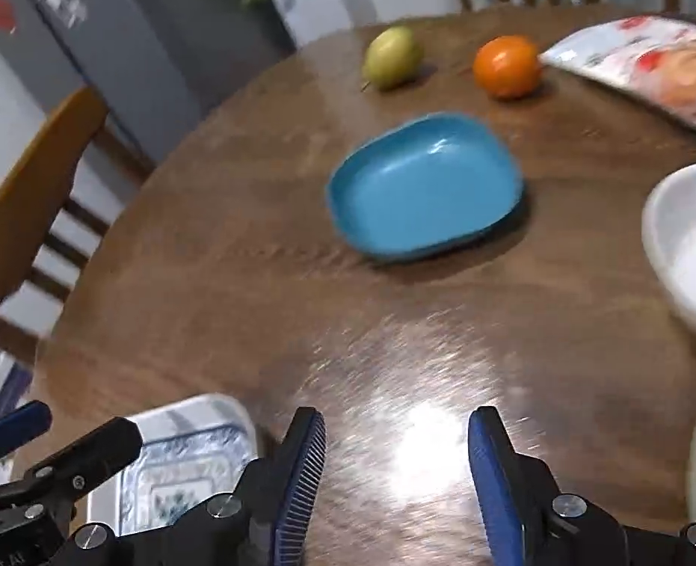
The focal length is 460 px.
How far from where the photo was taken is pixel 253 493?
89 mm

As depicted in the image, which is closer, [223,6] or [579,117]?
[579,117]

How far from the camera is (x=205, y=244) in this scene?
0.416m

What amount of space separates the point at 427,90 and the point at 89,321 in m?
0.420

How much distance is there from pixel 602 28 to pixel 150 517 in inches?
23.06

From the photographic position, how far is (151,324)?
380 mm

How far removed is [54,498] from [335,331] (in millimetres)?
208

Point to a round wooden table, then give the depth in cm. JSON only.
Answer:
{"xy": [268, 268], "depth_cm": 36.0}

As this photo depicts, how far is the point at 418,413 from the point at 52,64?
1620mm

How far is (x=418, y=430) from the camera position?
238 mm

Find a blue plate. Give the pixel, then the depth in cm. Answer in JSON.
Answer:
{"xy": [426, 187], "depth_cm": 33.9}

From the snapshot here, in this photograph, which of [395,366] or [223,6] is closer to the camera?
[395,366]

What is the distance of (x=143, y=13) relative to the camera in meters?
0.949

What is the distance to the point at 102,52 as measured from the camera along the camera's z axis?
1096 mm

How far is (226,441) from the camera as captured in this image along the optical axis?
268 mm

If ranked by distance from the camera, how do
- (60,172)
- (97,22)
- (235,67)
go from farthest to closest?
(235,67) > (97,22) > (60,172)

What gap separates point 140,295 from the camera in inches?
16.30

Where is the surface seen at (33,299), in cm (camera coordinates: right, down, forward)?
(-124.8, 5.0, 151.2)

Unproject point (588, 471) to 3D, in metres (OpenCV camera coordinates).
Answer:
(0.115, 0.092, 0.188)
